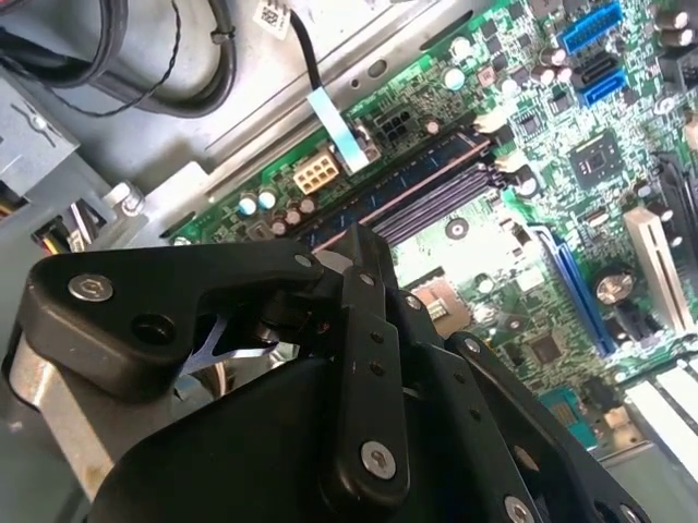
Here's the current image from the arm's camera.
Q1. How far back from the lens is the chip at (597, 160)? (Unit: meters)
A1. It's roughly 0.20 m from the lens.

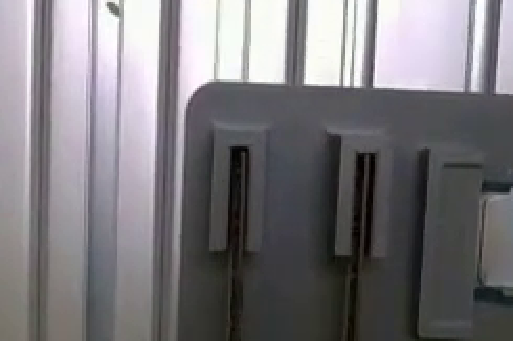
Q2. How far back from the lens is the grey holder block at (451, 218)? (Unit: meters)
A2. It's roughly 0.25 m from the lens.

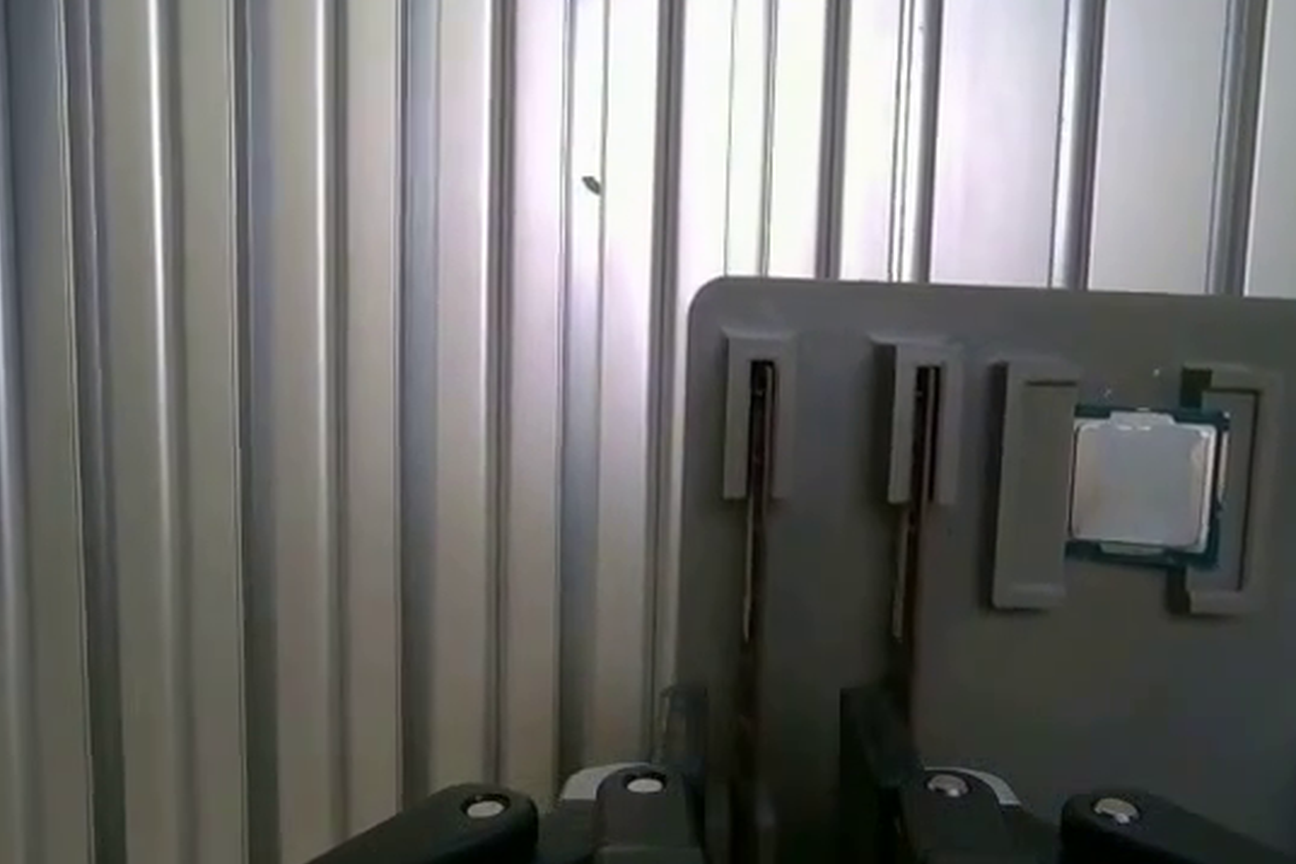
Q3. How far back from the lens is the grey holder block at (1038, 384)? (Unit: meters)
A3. It's roughly 0.22 m from the lens.

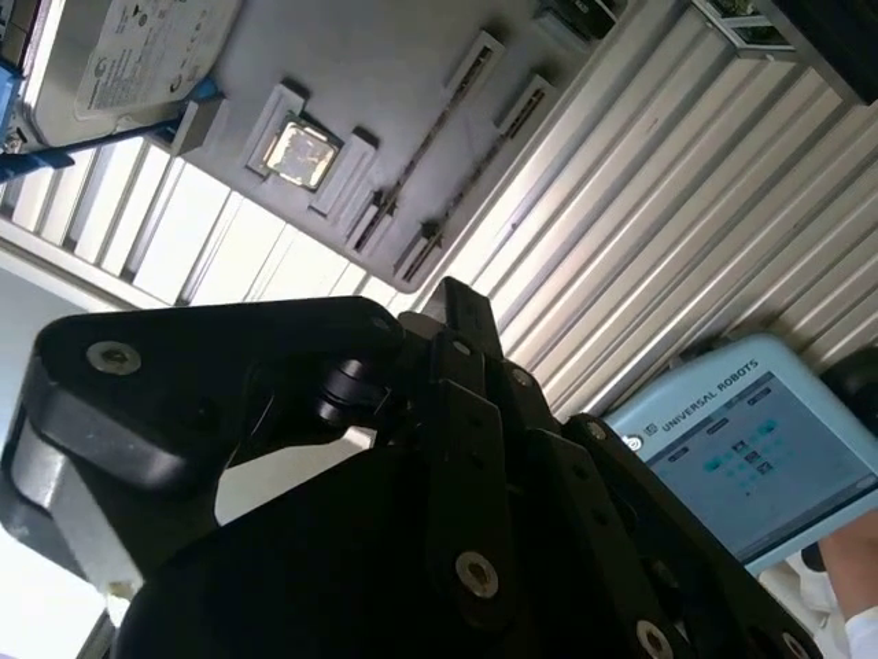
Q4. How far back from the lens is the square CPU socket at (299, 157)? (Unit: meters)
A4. It's roughly 0.32 m from the lens.

